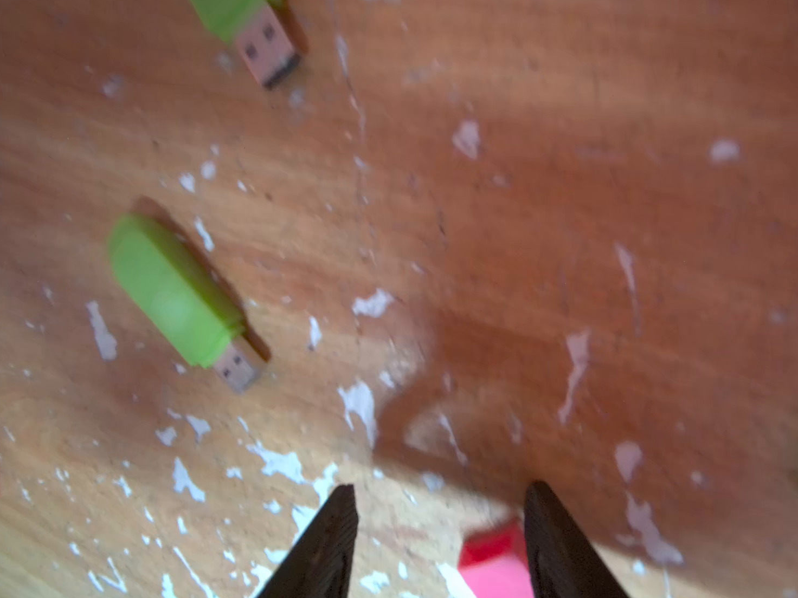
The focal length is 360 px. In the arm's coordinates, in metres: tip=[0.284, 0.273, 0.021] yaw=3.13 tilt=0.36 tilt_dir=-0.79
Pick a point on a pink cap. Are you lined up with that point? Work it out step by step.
Pink cap: pixel (495, 568)
Going straight down, the gripper lands at: (451, 483)
Offset right in the image ≈ 0.013 m
Offset up in the image ≈ -0.019 m
Image right, in the arm's axes = (cos(yaw), sin(yaw)) = (cos(3.13), sin(3.13)) = (-1.000, 0.012)
Image up, in the arm's axes = (-sin(yaw), cos(yaw)) = (-0.012, -1.000)
Move = offset right × image right + offset up × image up = 0.013 × (-1.000, 0.012) + (-0.019) × (-0.012, -1.000) = (-0.013, 0.019) m
Goal = tip + move = (0.284, 0.273) + (-0.013, 0.019) = (0.271, 0.292) m
Length of the move = √((-0.013)² + 0.019²) = 0.023 m
Lined up (within 0.02 m)? 0.023 ≥ 0.02, so no
